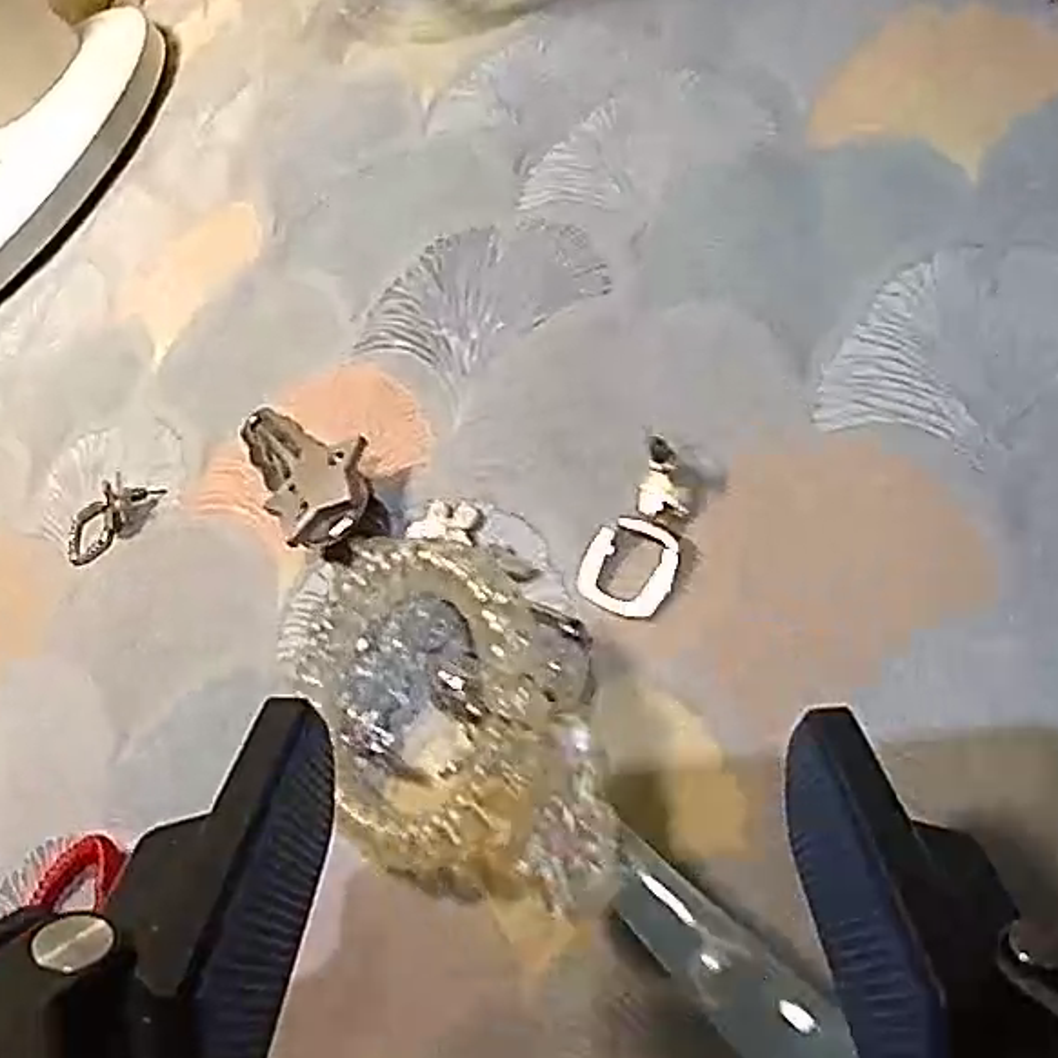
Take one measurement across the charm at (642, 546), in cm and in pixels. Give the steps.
Actual span ≈ 2.5 cm
Edges: (605, 611), (684, 476)
Span in the image = sqrt((684 - 605)^2 + (611 - 476)^2) = 156 px
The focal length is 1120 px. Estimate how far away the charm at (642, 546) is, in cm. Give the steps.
Distance = focal length * actual span / span in the image = 1120 * 2.5 / 156 = 17.9 cm
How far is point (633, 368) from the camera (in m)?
0.195
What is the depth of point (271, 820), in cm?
9.3
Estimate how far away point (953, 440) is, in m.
0.158
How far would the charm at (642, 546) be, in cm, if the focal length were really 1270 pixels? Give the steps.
Distance = focal length * actual span / span in the image = 1270 * 2.5 / 156 = 20.4 cm
